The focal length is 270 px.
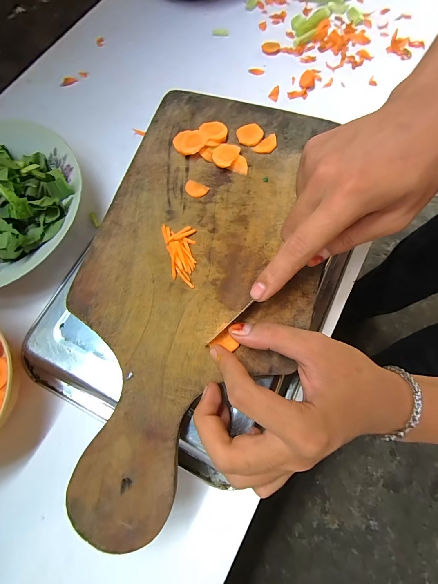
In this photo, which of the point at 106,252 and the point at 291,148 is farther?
the point at 291,148

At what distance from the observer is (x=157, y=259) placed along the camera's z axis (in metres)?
0.228

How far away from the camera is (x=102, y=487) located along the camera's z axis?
180 mm

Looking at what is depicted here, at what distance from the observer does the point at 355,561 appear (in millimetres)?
781

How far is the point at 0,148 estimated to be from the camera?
0.977 feet

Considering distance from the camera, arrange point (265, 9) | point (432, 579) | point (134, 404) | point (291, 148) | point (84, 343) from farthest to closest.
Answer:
point (432, 579)
point (265, 9)
point (291, 148)
point (84, 343)
point (134, 404)

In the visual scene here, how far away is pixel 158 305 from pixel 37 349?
10.9cm

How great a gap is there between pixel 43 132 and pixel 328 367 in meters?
0.368

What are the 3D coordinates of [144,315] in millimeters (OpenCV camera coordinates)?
(-60, 18, 214)

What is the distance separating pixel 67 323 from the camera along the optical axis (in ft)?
0.745

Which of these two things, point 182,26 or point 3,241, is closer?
point 3,241

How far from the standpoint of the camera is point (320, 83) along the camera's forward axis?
0.366m

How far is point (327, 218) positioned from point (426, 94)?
0.109 metres

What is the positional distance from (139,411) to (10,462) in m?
0.153

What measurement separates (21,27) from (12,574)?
689mm

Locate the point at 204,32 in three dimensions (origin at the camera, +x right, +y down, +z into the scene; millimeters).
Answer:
(-22, -387, 400)

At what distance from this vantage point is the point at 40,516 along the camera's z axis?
0.735 feet

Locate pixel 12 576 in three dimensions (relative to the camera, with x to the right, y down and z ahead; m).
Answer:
(-0.162, 0.223, 0.209)

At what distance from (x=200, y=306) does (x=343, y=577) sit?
41.94 inches

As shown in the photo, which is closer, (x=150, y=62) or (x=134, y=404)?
(x=134, y=404)

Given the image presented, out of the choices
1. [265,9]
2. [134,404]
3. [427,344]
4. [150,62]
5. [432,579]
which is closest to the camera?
[134,404]

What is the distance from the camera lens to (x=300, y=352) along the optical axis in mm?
183

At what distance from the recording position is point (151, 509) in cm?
17.6
